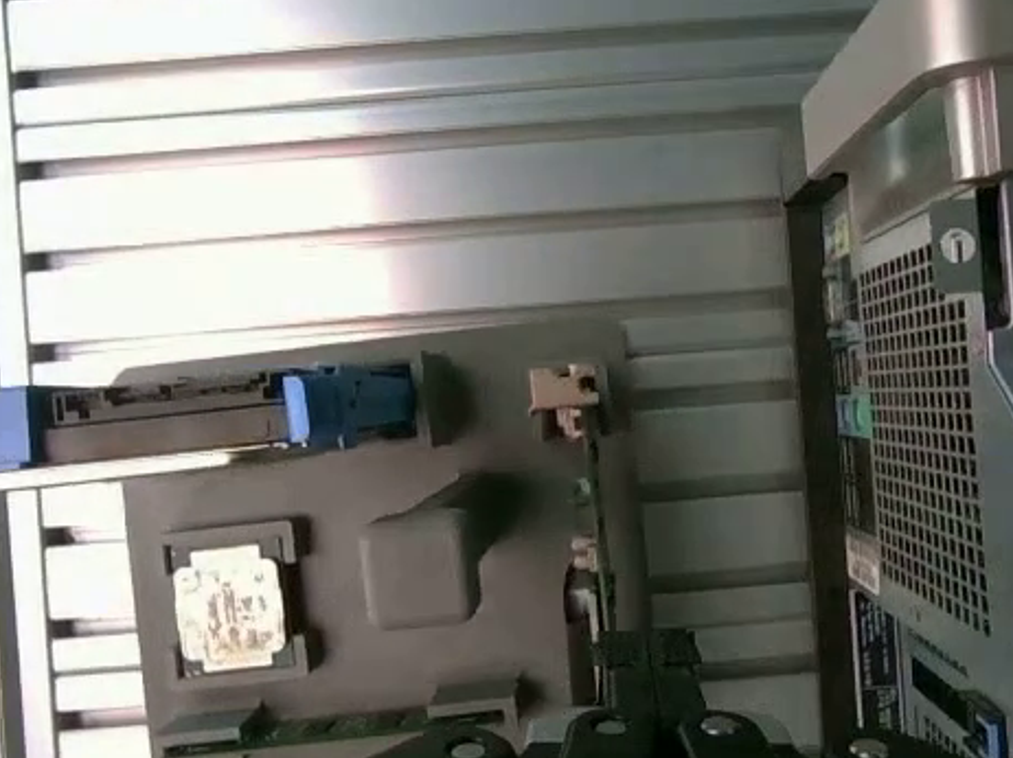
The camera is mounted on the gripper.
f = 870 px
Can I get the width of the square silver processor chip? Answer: 1.8 in
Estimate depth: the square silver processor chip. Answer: 13.7 in
